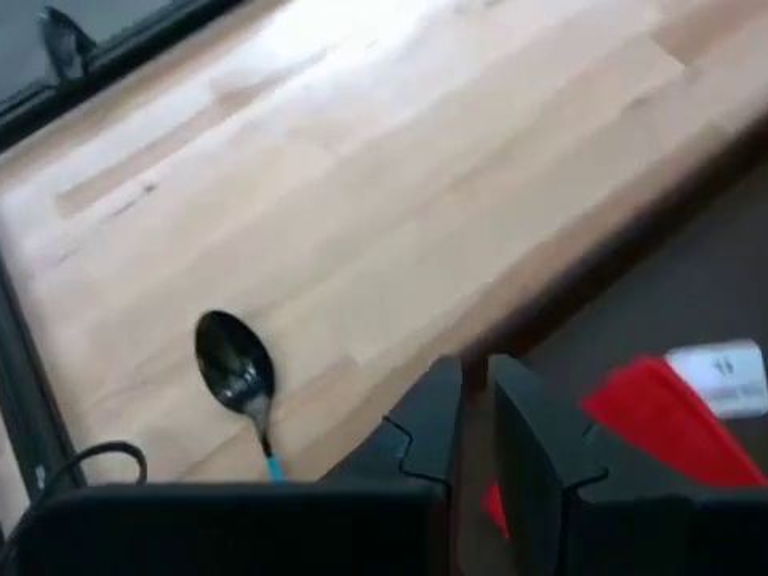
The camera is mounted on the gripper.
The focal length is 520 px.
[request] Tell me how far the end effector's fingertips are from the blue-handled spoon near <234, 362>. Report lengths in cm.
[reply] About 23.2 centimeters.
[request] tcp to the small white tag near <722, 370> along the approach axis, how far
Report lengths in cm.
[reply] About 15.4 centimeters.
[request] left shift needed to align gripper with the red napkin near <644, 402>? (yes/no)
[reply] No.
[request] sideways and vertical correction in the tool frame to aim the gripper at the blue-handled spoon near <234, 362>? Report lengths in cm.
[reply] Move 12.7 centimeters left and 8.7 centimeters down.
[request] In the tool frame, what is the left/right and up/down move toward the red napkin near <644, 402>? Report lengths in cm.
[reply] It's 9.9 centimeters right and 9.0 centimeters down in the gripper's frame.
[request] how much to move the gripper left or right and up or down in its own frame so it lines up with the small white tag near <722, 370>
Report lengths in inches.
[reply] Shift 5.8 inches right and 3.2 inches down.
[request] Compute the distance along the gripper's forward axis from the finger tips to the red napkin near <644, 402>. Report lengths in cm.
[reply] About 13.6 centimeters, forward only.
